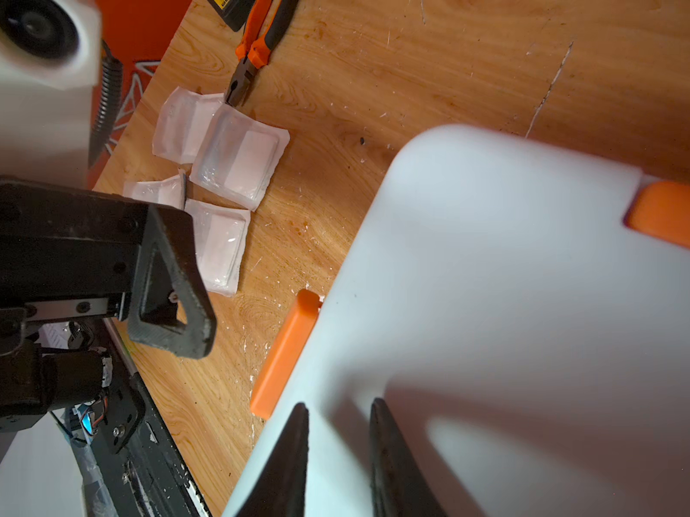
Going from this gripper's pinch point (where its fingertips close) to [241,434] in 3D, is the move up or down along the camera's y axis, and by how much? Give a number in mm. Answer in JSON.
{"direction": "down", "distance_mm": 115}

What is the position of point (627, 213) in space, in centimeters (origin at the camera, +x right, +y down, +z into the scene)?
(8.0, -1.2, 8.3)

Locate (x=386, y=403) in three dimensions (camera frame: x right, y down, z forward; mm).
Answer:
(13, 41, 90)

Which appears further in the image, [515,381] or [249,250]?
[249,250]

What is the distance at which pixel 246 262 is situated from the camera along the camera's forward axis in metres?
0.316

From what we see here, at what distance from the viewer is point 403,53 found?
27.2cm

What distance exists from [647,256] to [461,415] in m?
0.064

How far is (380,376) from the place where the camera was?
0.304 feet

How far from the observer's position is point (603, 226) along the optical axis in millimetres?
83

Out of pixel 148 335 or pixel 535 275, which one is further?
pixel 148 335

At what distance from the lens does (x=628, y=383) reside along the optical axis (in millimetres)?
73

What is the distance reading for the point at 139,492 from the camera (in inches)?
13.34

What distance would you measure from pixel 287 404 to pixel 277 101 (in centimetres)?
31.8

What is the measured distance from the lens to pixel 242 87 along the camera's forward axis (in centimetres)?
34.5

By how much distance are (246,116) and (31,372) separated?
1.190 ft

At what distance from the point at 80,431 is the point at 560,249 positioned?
0.567m

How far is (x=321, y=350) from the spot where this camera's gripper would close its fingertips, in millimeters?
21

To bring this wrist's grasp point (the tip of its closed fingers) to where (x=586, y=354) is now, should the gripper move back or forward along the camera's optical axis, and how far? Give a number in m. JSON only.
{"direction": "back", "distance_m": 0.018}

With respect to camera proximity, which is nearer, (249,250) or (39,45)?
(39,45)

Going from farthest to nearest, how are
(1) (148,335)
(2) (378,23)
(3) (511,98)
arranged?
(2) (378,23) > (3) (511,98) > (1) (148,335)

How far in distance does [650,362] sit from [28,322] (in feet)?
0.710

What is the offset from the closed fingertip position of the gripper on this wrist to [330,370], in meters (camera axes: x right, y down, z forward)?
(-0.004, -0.014, 0.002)

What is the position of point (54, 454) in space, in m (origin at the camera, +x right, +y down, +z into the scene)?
(-0.420, 0.265, 0.418)

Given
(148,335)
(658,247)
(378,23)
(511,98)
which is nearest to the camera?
(658,247)

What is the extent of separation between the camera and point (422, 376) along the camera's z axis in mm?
89

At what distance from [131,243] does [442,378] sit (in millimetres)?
151

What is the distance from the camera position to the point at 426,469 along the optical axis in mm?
84
